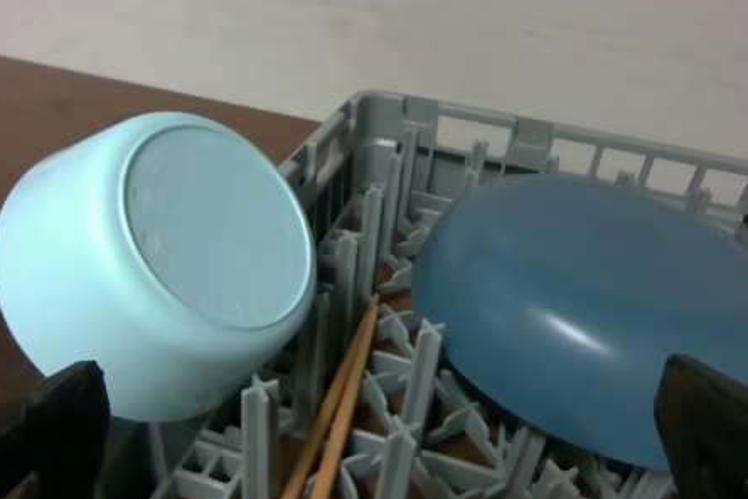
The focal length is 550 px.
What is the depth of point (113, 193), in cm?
16.9
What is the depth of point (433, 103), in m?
0.460
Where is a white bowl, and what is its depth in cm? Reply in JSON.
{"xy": [154, 265], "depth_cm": 16.8}
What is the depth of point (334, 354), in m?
0.313
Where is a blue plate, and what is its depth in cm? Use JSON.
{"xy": [580, 282], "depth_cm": 23.8}
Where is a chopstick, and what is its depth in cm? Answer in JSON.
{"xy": [363, 336], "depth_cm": 31.7}
